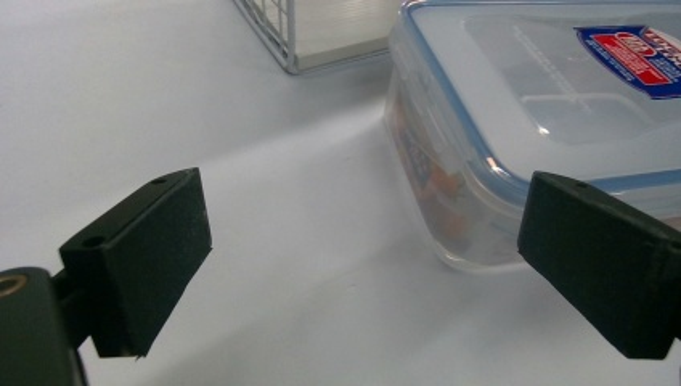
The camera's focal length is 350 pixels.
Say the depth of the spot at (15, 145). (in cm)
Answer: 17.9 centimeters
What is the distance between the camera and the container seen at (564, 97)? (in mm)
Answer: 131 millimeters
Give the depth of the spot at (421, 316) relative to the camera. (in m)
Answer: 0.147 meters
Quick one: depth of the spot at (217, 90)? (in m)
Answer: 0.217 meters
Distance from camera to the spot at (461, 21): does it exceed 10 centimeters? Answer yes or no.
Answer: yes
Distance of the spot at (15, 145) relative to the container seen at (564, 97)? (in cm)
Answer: 25.7 centimeters
